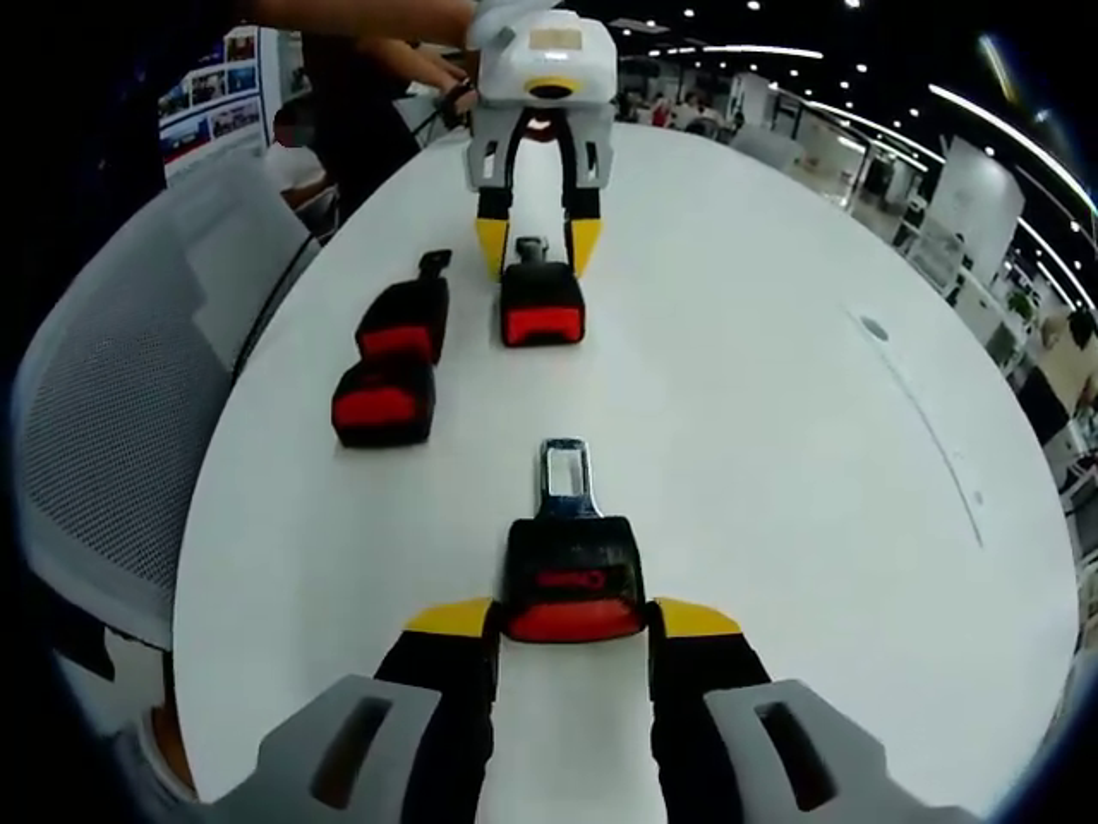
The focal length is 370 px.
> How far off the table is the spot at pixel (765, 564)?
~0.0 centimetres
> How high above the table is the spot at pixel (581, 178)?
~8.5 centimetres
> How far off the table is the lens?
~15.1 centimetres
